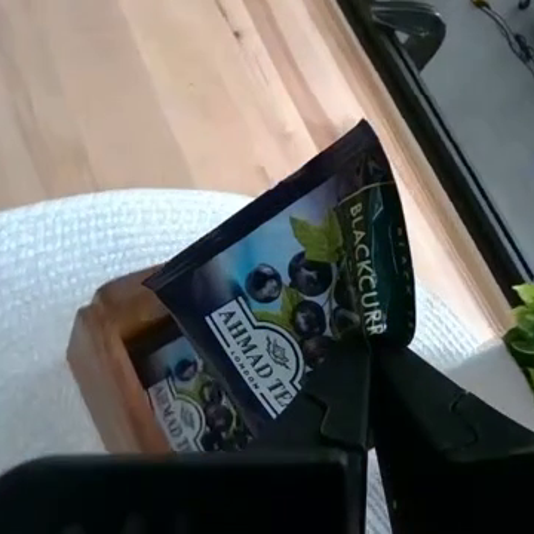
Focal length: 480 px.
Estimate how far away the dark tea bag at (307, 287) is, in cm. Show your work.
Physical span ≈ 5.8 cm
Opposite edges: (205, 362), (402, 219)
Span in pixels = √((402 − 205)² + (362 − 219)²) = 243 px
Depth = focal length × physical span / span in pixels = 480 × 5.8 / 243 = 11.5 cm
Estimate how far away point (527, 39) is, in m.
2.894
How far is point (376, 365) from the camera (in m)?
0.088
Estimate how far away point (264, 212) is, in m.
0.109
